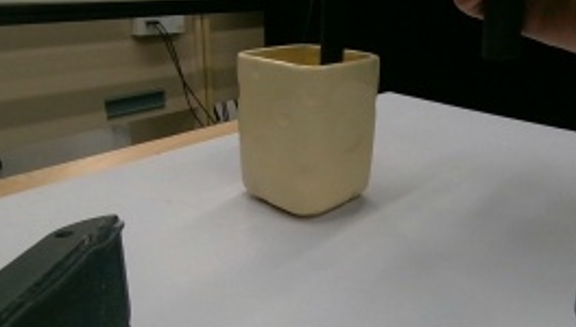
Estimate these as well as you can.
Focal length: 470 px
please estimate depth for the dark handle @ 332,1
32.6 centimeters.

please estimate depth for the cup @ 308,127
31.3 centimeters.

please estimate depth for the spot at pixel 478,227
33.5 centimeters.

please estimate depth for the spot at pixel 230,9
136.4 centimeters.

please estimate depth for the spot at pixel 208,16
165.2 centimeters.

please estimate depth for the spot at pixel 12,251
29.9 centimeters.

